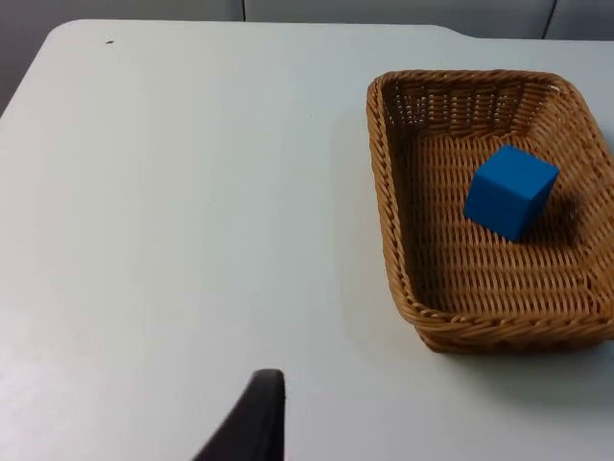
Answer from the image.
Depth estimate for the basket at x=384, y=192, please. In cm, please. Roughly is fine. 47
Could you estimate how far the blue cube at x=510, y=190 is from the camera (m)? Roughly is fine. 0.48
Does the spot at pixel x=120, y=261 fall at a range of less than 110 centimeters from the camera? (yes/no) Yes.
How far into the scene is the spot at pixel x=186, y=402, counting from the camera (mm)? 424
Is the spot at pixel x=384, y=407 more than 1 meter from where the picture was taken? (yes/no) No.
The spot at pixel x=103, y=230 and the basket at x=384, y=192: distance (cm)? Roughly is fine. 25
